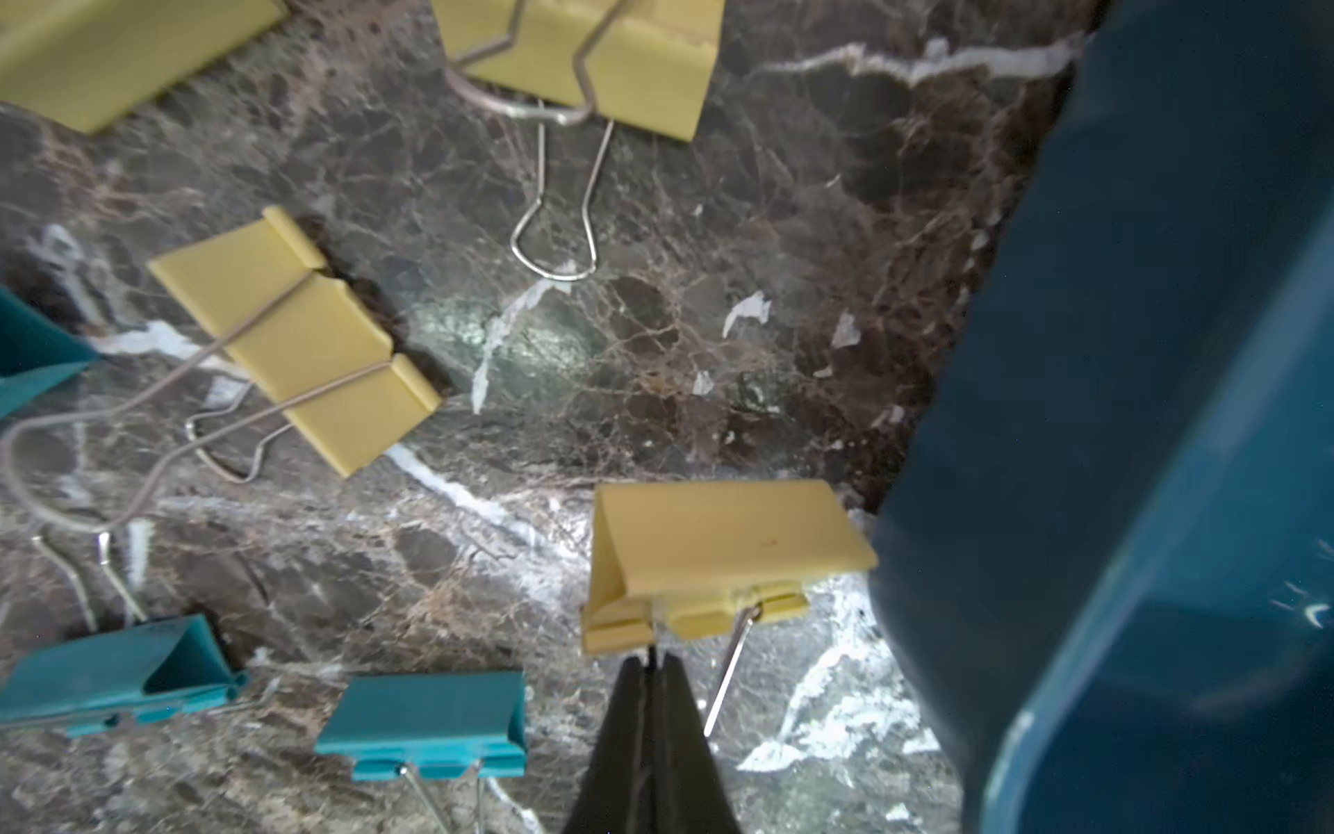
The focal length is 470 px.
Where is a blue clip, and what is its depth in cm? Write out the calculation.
Position in the image: (438, 725)
Edges: (418, 675), (421, 777)
Apparent size = √((421 - 418)² + (777 - 675)²) = 102 px
Actual size ≈ 2.9 cm
Depth = focal length × actual size / apparent size = 470 × 2.9 / 102 = 13.4 cm
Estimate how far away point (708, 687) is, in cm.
14.1
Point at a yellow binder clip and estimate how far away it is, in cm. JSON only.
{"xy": [294, 328], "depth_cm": 9.6}
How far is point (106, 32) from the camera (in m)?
0.082
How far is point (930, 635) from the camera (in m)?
0.085
